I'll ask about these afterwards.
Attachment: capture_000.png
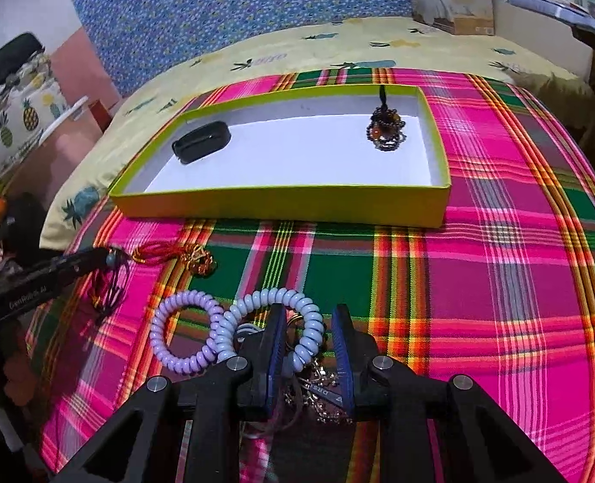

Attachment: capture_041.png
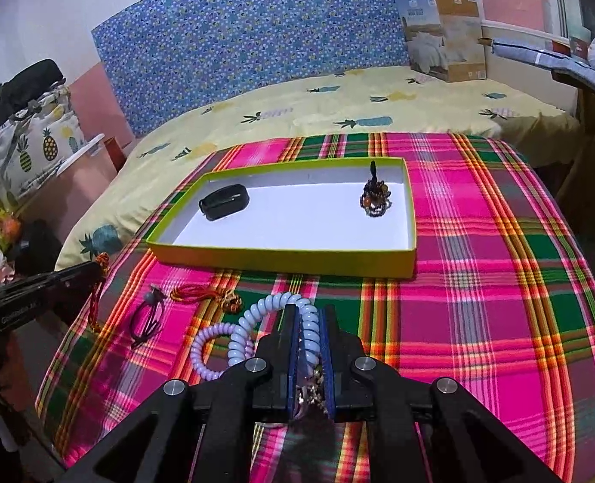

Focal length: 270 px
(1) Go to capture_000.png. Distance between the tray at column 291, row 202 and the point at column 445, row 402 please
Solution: 0.128 metres.
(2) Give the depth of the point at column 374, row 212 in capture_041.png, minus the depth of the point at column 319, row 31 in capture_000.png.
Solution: -0.694 metres.
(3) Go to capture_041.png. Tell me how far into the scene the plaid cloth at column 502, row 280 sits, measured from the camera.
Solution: 0.172 metres.
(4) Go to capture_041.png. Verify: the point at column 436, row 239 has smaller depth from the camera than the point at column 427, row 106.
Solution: Yes.
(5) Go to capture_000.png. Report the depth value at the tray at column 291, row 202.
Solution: 0.155 metres.
